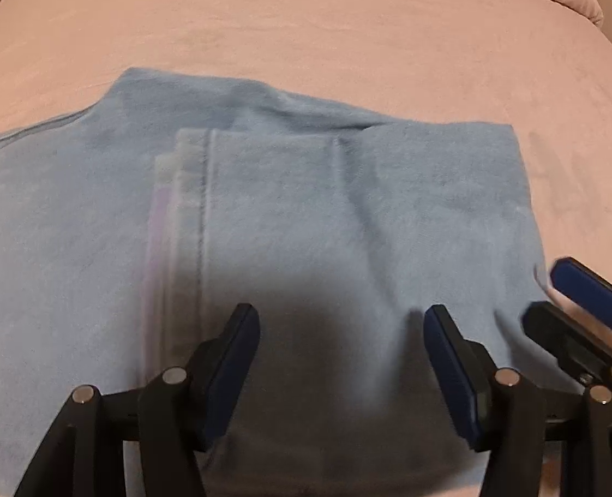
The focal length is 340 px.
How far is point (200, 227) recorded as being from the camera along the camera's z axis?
0.423 feet

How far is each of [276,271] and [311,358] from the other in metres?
0.035

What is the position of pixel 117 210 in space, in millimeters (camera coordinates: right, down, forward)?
(-82, -15, 129)

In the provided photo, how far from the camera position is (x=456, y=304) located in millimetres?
131

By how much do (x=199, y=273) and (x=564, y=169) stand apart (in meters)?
0.234

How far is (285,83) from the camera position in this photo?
0.558 ft

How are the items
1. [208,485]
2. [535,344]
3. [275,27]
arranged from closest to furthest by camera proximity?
1. [208,485]
2. [535,344]
3. [275,27]

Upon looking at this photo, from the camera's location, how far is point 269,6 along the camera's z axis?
198mm

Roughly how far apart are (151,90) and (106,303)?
10.7cm

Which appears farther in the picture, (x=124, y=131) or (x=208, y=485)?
(x=124, y=131)

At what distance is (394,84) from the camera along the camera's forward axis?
0.594 feet

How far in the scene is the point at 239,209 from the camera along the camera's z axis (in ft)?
0.440

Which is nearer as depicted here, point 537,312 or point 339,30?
point 537,312

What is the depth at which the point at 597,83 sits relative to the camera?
0.251 metres

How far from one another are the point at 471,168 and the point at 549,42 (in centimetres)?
29.6

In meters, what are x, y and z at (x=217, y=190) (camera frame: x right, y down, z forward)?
(-0.037, -0.023, 0.135)

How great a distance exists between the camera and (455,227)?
0.142m

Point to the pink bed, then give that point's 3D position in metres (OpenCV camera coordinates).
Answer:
[345,33], at (0.023, -0.147, 0.196)
